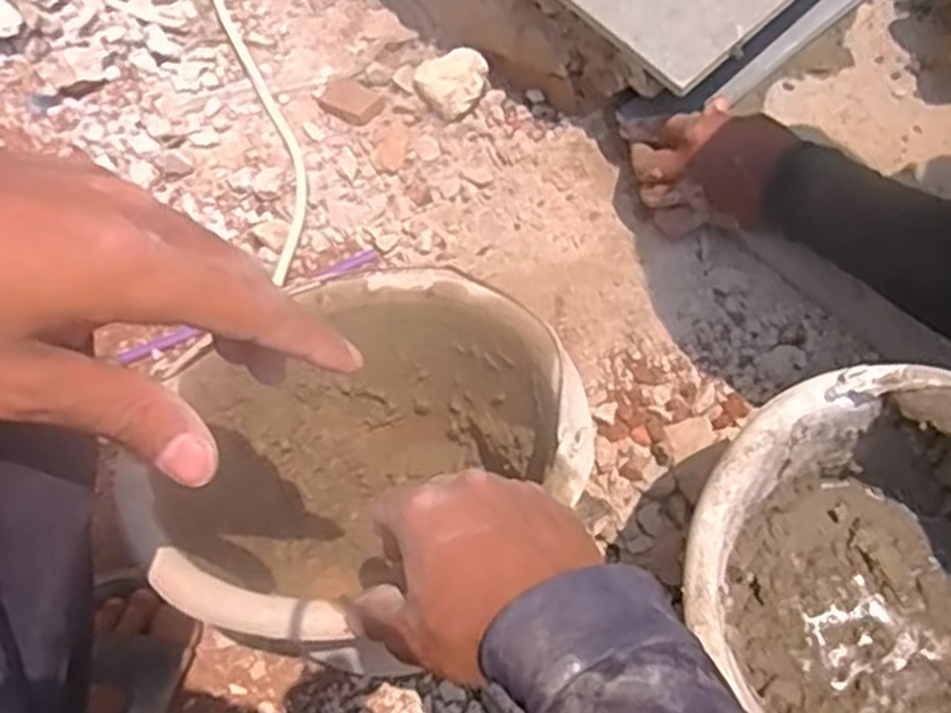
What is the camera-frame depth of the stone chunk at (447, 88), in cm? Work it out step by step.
Opposite edges: (412, 85), (490, 85)
Real size across the view ≈ 7.1 cm
Size in the image = 490 - 412 = 78 px
Focal length ≈ 870 px
Distance from the camera = focal length × real size / size in the image = 870 × 7.1 / 78 = 79.2 cm
